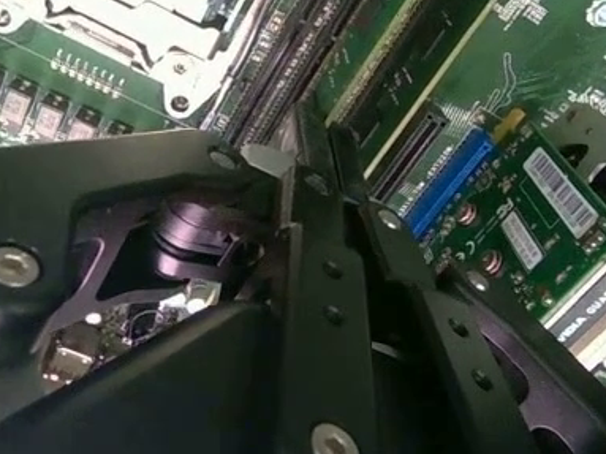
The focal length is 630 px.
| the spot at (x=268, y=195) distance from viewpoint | 12.5 cm |
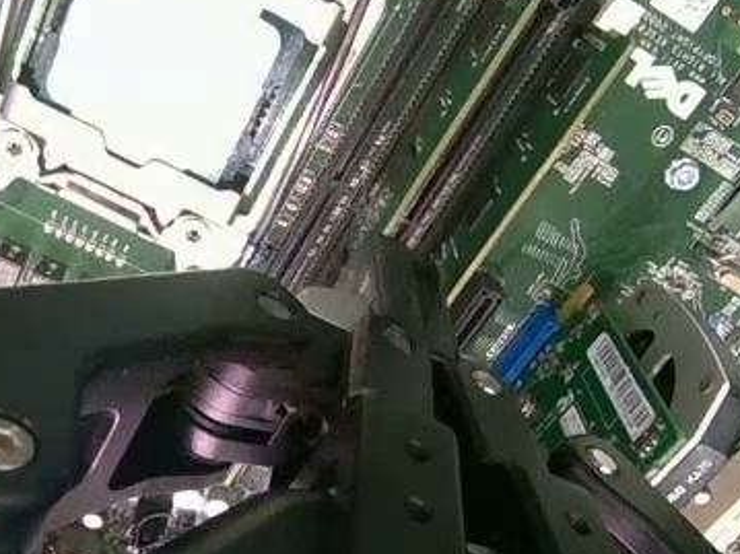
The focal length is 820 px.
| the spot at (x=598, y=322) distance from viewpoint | 19.5 cm |
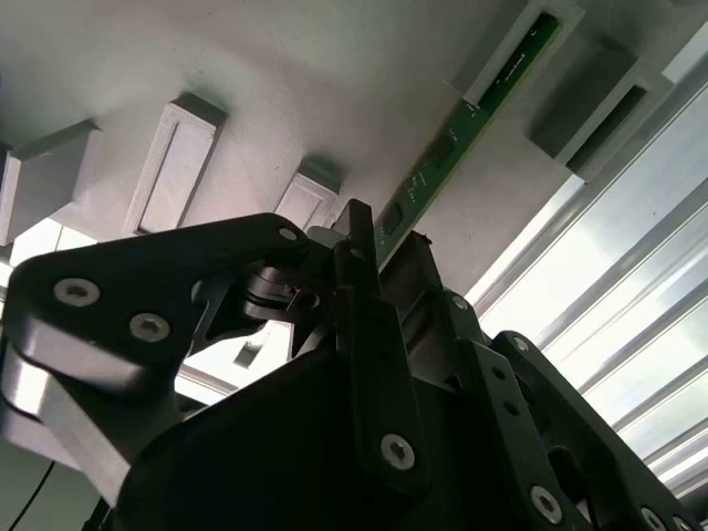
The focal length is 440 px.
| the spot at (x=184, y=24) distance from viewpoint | 14.0 cm |
